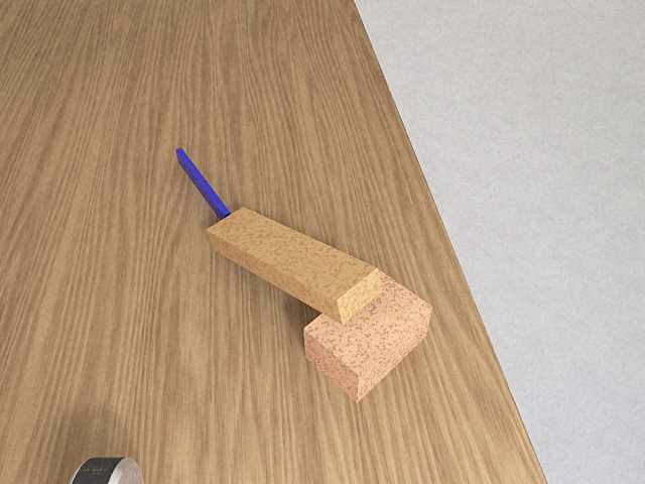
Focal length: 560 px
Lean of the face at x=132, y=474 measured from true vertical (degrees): 0
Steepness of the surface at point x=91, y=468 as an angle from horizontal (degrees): 34
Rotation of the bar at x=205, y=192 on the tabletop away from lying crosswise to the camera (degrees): 58
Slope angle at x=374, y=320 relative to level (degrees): 0
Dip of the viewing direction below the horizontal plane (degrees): 46
